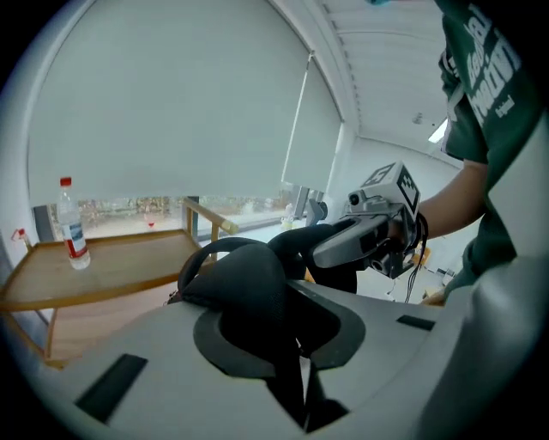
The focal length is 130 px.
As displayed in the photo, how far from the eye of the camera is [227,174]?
840 mm

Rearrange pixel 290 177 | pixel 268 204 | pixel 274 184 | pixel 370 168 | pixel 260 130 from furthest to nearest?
pixel 370 168, pixel 268 204, pixel 290 177, pixel 274 184, pixel 260 130

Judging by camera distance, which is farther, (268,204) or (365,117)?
(365,117)

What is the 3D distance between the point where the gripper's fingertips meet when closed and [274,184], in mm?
1240

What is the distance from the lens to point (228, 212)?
3.936 feet

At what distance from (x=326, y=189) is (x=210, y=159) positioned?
8.936 ft

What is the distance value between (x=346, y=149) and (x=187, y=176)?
10.330 feet

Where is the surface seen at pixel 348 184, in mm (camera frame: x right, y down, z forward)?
(2265, -1000, 3585)

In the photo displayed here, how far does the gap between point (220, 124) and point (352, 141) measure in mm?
3780

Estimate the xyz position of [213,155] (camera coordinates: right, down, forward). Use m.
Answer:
(-0.379, -0.383, 0.713)

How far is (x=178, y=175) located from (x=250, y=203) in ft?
2.757

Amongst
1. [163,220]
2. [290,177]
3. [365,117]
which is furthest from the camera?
[365,117]

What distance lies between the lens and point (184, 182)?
0.636 metres

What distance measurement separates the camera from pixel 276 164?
1212 mm

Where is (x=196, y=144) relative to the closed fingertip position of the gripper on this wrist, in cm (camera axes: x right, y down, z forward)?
(-44.7, -46.2, 50.2)

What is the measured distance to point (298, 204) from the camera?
2212 millimetres

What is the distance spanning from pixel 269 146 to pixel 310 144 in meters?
0.880

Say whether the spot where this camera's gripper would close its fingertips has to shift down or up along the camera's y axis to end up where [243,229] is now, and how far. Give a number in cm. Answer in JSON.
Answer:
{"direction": "down", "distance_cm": 7.4}

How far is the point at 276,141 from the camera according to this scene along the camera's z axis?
1104 millimetres

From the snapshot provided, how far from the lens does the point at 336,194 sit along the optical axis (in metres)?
2.934

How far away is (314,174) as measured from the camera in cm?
203.3

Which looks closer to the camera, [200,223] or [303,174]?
[200,223]

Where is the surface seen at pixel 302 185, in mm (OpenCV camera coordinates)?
(397, -455, 1797)

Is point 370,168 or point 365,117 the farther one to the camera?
point 370,168

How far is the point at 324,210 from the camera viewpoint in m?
2.755

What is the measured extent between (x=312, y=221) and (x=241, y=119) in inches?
47.58

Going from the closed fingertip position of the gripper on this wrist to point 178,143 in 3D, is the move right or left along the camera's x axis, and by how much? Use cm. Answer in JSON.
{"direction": "left", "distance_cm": 51.0}
